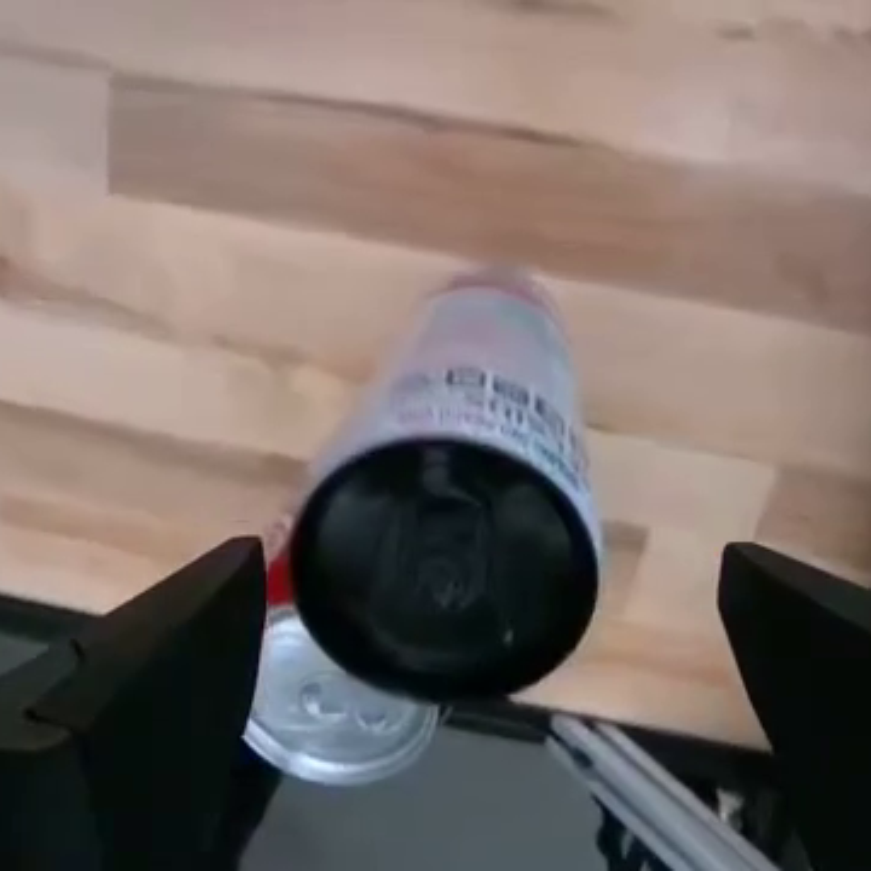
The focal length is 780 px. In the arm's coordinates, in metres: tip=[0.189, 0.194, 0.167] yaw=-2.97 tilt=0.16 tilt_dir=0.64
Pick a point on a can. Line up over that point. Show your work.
Can: at (460, 494)
Going straight down, the gripper lands at: (525, 481)
Error right in the picture: about -0.012 m
Error up in the picture: about -0.003 m
Picture right, in the arm's axes = (cos(yaw), sin(yaw)) = (cos(-2.97), sin(-2.97)) = (-0.985, -0.171)
Picture up, in the arm's axes = (-sin(yaw), cos(yaw)) = (0.171, -0.985)
Move = error right * picture right + error up * picture up = -0.012 * (-0.985, -0.171) + (-0.003) * (0.171, -0.985) = (0.011, 0.005) m
New position = tip + move = (0.189, 0.194) + (0.011, 0.005) = (0.200, 0.199) m
Distance to move = sqrt(0.011^2 + 0.005^2) = 0.012 m
Lined up already (within 0.02 m)? 0.012 < 0.02, so yes
